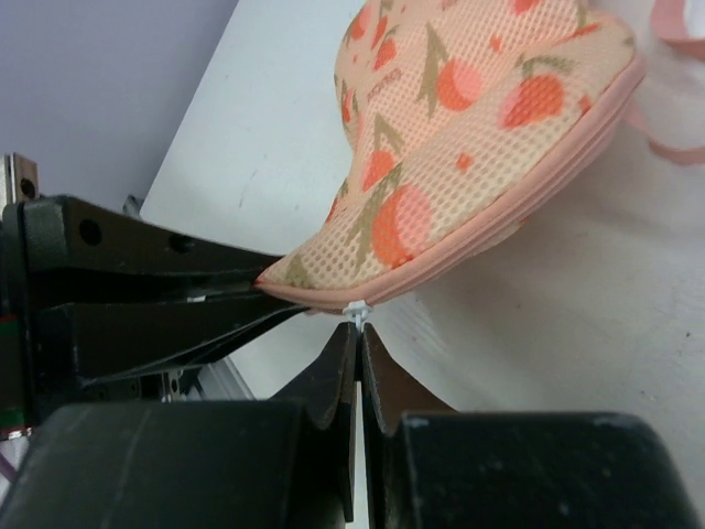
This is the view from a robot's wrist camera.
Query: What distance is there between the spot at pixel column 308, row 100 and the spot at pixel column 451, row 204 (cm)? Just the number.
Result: 32.2
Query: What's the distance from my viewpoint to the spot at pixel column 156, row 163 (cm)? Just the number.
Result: 67.8
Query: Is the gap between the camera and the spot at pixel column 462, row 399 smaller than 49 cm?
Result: Yes.
